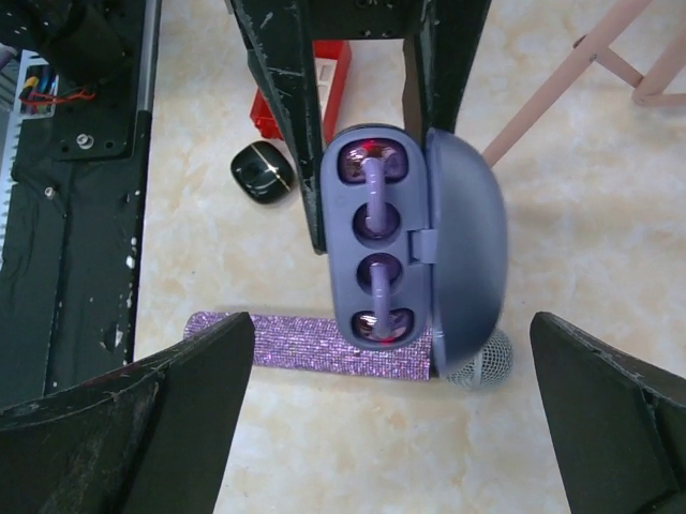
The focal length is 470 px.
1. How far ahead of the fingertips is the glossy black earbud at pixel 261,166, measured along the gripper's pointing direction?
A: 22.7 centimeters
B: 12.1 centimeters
A
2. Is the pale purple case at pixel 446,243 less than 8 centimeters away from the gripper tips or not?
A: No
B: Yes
B
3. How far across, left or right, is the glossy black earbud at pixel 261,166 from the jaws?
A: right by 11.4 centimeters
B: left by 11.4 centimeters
B
